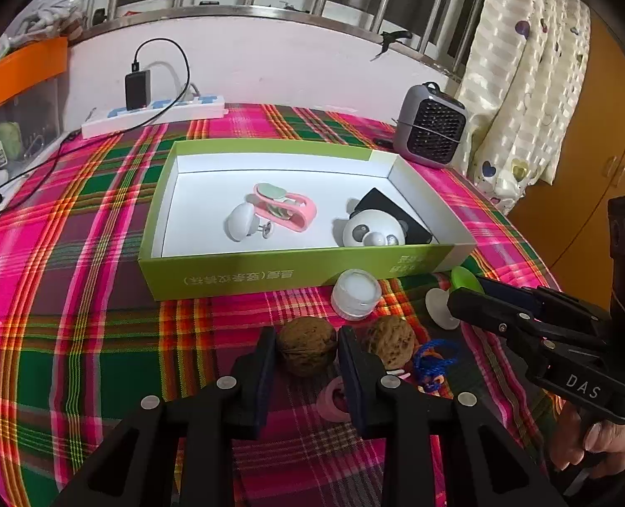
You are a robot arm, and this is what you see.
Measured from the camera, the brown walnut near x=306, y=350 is 105 mm away.
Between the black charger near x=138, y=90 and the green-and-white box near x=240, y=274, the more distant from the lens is the black charger.
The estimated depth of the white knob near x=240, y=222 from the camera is 161 mm.
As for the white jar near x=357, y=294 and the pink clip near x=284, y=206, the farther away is the pink clip.
